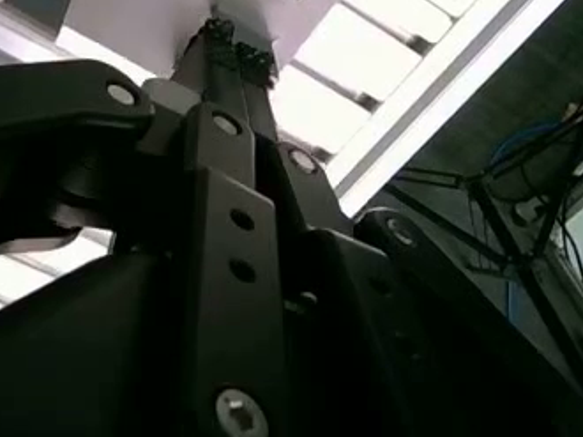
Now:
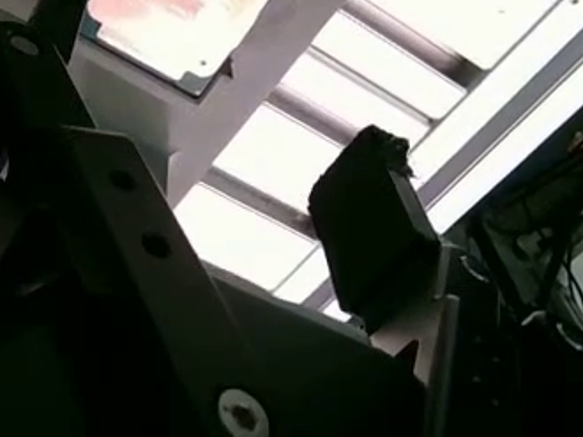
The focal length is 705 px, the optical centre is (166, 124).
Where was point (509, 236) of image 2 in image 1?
[508, 203]
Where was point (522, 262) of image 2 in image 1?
[519, 227]
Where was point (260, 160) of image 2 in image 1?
[332, 47]
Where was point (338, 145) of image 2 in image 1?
[387, 36]
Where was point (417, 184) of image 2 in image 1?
[443, 67]
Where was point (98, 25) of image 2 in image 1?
out of view
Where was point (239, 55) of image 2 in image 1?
out of view
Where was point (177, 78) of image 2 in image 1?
out of view
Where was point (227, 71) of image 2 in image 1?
out of view
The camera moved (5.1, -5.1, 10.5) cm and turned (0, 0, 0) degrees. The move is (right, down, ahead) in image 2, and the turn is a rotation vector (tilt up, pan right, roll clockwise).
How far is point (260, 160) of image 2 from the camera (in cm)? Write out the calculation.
Match in image 1: (332, 47)
Lens distortion: small
Without the rotation = (332, 47) rotated by (0, 0, 0) degrees = (332, 47)
Disparity in y = 47 - 160 = -113 px
Pixels from centre = 47 - 124 = -77 px
Depth = (focal length · move down - pixels from centre · move ahead) / disparity = (705 · (-5.1) - (-77) · 10.5) / (-113) = (-3595.5 - (-808.5)) / (-113) = -2787 / (-113) = 24.7 cm
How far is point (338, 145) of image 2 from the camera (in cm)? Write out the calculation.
Match in image 1: (387, 36)
Lens distortion: small
Without the rotation = (387, 36) rotated by (0, 0, 0) degrees = (387, 36)
Disparity in y = 36 - 145 = -109 px
Pixels from centre = 36 - 124 = -88 px
Depth = (focal length · move down - pixels from centre · move ahead) / disparity = (705 · (-5.1) - (-88) · 10.5) / (-109) = (-3595.5 - (-924)) / (-109) = -2671.5 / (-109) = 24.5 cm
